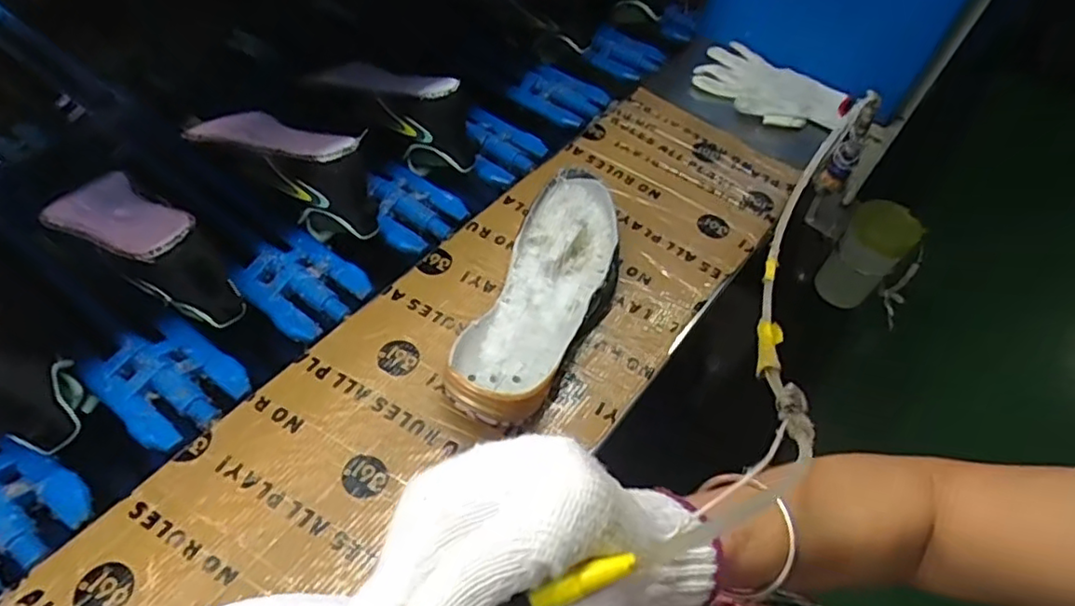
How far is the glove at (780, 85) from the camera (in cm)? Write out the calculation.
Edges: (705, 52), (843, 118)
Physical size ~ 19.3 cm
Apparent size = sqrt((843 - 705)**2 + (118 - 52)**2) = 153 px
Focal length ~ 630 px
Distance = focal length * physical size / apparent size = 630 * 19.3 / 153 = 79.5 cm
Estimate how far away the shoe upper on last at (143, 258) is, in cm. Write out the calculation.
Edges: (59, 197), (246, 312)
Physical size ~ 19.1 cm
Apparent size = sqrt((246 - 59)**2 + (312 - 197)**2) = 220 px
Distance = focal length * physical size / apparent size = 630 * 19.1 / 220 = 54.7 cm
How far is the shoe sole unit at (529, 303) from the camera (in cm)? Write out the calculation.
Edges: (603, 184), (472, 417)
Physical size ~ 22.7 cm
Apparent size = sqrt((603 - 472)**2 + (417 - 184)**2) = 267 px
Distance = focal length * physical size / apparent size = 630 * 22.7 / 267 = 53.6 cm
